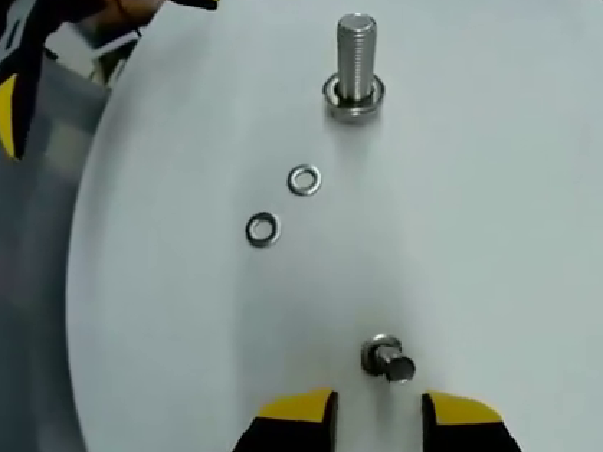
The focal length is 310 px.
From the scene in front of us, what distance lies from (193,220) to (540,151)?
0.742 ft

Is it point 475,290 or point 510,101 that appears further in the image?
point 510,101

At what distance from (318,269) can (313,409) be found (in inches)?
3.05

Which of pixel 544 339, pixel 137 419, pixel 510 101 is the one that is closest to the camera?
pixel 544 339

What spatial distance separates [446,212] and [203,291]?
5.46 inches

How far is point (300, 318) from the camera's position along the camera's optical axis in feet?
0.48

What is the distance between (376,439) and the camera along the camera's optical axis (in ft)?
0.39

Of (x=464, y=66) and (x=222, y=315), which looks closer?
(x=222, y=315)

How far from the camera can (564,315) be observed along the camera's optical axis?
119 mm

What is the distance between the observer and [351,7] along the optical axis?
0.23 metres

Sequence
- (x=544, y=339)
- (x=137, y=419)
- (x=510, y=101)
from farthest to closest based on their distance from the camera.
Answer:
1. (x=510, y=101)
2. (x=137, y=419)
3. (x=544, y=339)

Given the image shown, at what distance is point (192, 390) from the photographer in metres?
0.14

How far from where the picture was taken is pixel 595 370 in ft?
0.34

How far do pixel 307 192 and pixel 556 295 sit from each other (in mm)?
155

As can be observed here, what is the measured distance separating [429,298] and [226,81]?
20.5cm

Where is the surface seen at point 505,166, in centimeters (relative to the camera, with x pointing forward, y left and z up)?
(15.5, -12.2, 4.1)

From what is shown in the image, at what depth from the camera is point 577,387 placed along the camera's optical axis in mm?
102

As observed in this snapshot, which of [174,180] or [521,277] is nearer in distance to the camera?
[521,277]

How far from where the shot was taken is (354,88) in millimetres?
157

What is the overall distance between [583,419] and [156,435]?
0.26 meters

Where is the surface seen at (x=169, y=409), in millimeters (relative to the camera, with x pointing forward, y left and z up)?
(141, 82, -99)

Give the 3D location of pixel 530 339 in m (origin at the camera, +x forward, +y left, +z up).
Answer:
(0.120, -0.119, -0.058)

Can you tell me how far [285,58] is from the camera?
21.1cm
